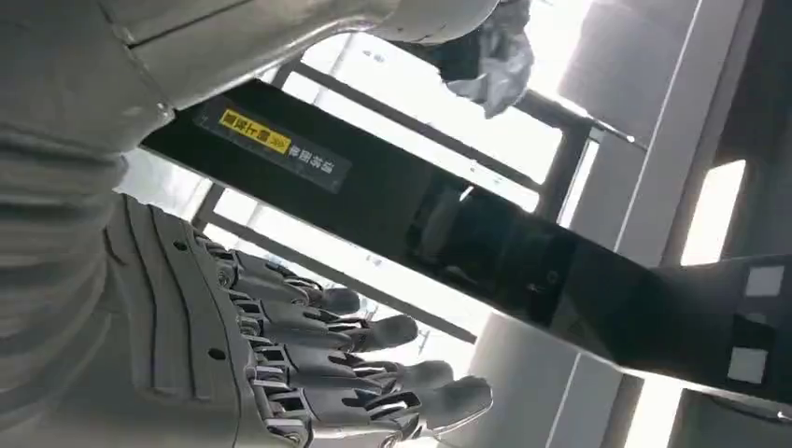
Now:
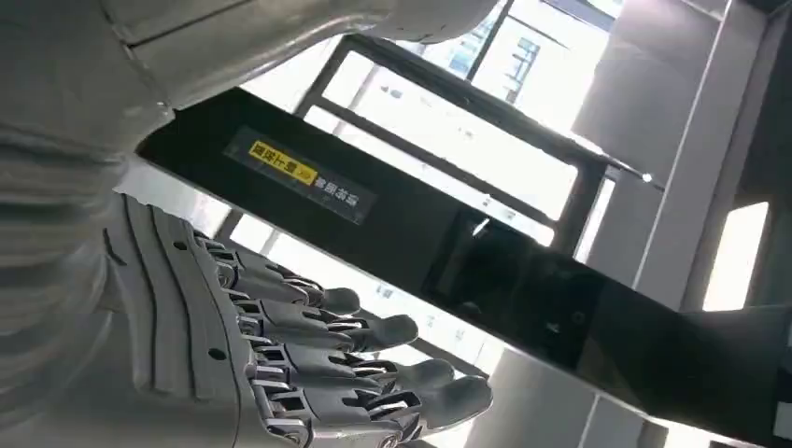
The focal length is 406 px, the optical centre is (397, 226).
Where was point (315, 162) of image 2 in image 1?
[289, 131]
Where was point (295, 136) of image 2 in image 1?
[270, 106]
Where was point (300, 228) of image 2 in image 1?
[277, 197]
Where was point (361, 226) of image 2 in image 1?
[337, 193]
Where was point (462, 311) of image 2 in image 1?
[446, 275]
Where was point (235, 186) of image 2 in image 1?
[208, 157]
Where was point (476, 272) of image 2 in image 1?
[454, 235]
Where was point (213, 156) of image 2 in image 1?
[184, 127]
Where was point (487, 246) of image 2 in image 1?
[468, 212]
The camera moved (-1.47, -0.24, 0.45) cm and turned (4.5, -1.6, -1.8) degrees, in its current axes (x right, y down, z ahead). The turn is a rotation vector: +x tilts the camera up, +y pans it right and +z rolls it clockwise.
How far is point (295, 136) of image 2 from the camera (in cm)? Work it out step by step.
Same point in image 1: (270, 106)
Lens distortion: small
Corrected for the turn = (270, 106) rotated by (-4.5, 1.6, 1.8) degrees = (288, 137)
Parallax in x = 288 - 295 = -7 px, too small to triangulate
Depth ≈ 54.3 cm
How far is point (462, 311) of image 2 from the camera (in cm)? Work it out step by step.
Same point in image 1: (446, 275)
Lens distortion: small
Corrected for the turn = (446, 275) rotated by (-4.5, 1.6, 1.8) degrees = (456, 310)
Parallax in x = 456 - 462 = -6 px, too small to triangulate
Depth ≈ 52.0 cm
